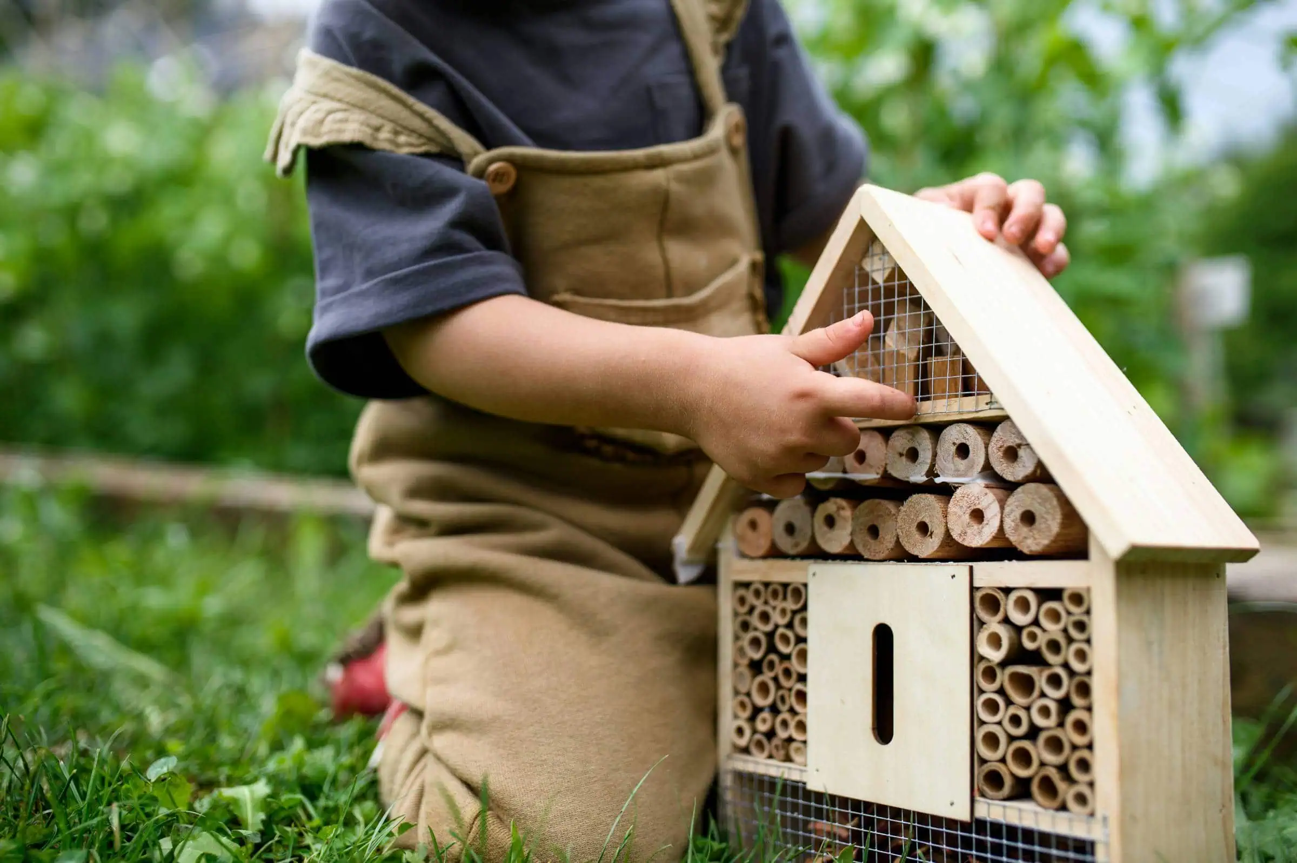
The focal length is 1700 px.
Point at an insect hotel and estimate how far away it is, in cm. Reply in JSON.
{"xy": [977, 587], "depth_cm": 94.9}
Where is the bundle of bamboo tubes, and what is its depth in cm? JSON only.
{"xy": [1035, 697], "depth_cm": 92.6}
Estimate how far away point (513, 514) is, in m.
1.161
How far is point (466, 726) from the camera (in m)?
1.077
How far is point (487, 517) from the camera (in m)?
1.160
